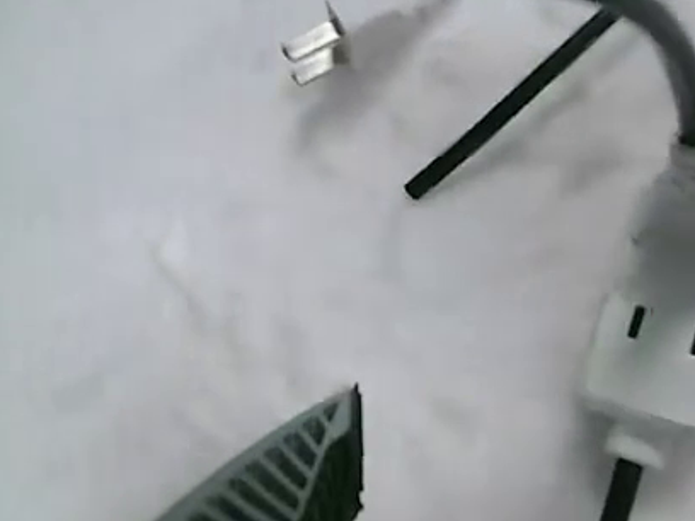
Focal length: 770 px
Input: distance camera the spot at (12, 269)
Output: 23.1 cm.
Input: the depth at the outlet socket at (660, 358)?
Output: 14.5 cm.
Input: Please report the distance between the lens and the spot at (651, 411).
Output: 14.4 cm.
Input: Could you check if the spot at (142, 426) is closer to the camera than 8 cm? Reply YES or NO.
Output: NO.
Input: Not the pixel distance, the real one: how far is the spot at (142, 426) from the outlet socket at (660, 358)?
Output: 12.6 cm.
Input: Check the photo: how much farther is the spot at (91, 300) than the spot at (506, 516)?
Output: 5.7 cm.
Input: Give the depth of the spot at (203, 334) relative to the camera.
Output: 19.8 cm.
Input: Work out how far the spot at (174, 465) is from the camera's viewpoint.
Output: 19.3 cm.
